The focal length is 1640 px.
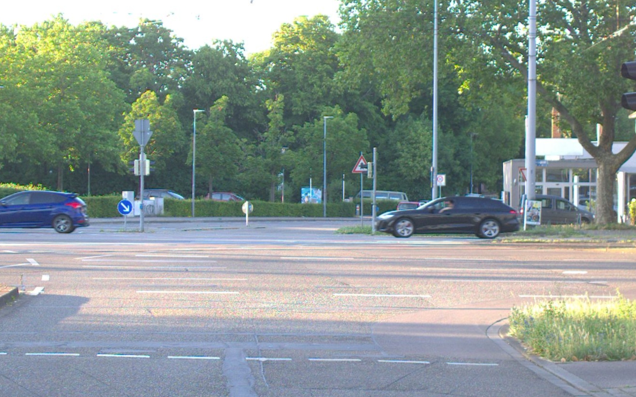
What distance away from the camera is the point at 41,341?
1709cm

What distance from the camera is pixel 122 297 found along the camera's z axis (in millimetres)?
24068

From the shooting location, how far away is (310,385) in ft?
46.6

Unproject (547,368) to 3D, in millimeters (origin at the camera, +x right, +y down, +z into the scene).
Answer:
(2249, 1667, 16186)

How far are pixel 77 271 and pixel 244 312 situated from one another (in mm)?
8278

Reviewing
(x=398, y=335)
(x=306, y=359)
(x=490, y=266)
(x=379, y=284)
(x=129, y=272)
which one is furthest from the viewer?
(x=490, y=266)

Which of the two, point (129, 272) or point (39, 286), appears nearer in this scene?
point (39, 286)

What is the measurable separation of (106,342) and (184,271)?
1265cm

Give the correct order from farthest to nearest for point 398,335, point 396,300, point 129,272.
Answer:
point 129,272 → point 396,300 → point 398,335

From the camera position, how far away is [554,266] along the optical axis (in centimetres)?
3265

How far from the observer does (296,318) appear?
2104cm

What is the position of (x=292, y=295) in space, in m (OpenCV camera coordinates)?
(-0.40, 1.46, 24.99)

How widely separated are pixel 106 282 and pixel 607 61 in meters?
39.9

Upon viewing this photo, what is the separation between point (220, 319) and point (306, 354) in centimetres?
391

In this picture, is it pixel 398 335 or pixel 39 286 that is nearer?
pixel 398 335

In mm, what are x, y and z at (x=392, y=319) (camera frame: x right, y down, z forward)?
(969, 1568, 21362)

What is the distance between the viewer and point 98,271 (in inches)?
1158

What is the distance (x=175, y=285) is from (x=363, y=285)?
3190mm

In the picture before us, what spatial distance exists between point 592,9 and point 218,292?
46862mm

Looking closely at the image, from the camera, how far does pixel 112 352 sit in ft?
53.6

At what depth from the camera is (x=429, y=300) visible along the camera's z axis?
2509cm

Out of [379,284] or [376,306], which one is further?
[379,284]

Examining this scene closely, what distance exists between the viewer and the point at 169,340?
17.5 m
